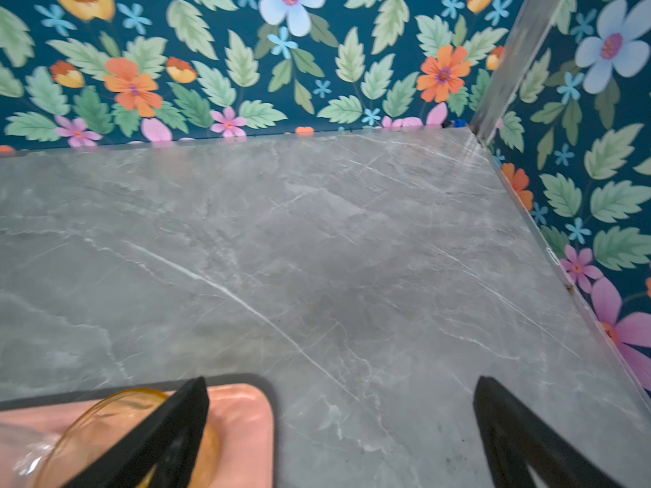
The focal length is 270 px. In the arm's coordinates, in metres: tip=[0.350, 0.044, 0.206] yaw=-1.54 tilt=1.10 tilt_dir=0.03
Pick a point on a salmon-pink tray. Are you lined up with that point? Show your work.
Salmon-pink tray: at (239, 412)
Going straight down, the gripper lands at: (338, 428)
Gap right in the image ≈ -0.093 m
Gap up in the image ≈ 0.012 m
Image right, in the arm's axes = (cos(yaw), sin(yaw)) = (cos(-1.54), sin(-1.54)) = (0.031, -1.000)
Image up, in the arm's axes = (-sin(yaw), cos(yaw)) = (1.000, 0.031)
Move = gap right × image right + gap up × image up = -0.093 × (0.031, -1.000) + 0.012 × (1.000, 0.031) = (0.009, 0.093) m
Goal = tip + move = (0.350, 0.044) + (0.009, 0.093) = (0.359, 0.137) m
Distance to move = √(0.009² + 0.093²) = 0.093 m
Lined up (within 0.02 m)? 0.093 ≥ 0.02, so no
